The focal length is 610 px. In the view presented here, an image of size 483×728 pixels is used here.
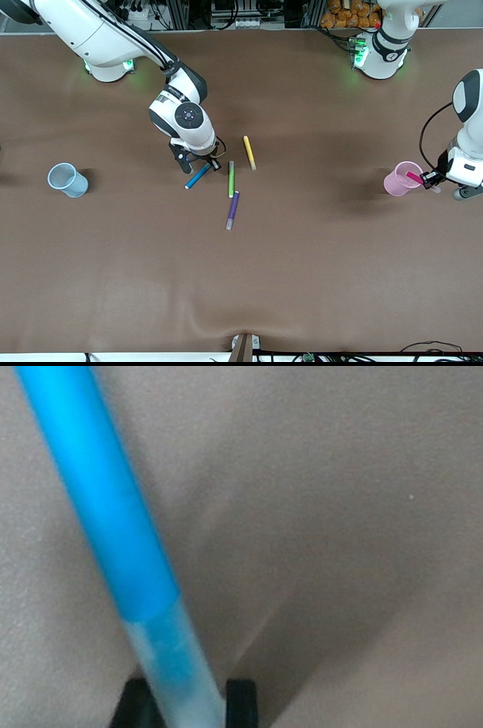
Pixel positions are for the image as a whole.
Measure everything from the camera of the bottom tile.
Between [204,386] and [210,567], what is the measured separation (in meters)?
0.044

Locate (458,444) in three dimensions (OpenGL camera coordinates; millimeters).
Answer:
(53, 25, -147)

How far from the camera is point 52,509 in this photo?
145 millimetres

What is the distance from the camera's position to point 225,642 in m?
0.157

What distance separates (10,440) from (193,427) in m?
0.043

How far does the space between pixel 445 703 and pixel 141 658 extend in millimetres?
83

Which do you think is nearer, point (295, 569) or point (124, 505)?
point (124, 505)

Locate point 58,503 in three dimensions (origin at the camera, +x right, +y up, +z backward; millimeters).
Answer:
(-44, 10, -145)

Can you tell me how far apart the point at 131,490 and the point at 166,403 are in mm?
23

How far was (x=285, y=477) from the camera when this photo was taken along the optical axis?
0.147 metres

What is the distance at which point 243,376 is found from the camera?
13.9 cm

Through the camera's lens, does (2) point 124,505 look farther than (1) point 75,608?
No

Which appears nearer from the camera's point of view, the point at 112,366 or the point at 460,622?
the point at 112,366

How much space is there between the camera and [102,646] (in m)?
0.156

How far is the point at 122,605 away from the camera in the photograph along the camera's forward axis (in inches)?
5.46

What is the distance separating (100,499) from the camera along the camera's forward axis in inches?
5.08

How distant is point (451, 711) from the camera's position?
6.63 inches
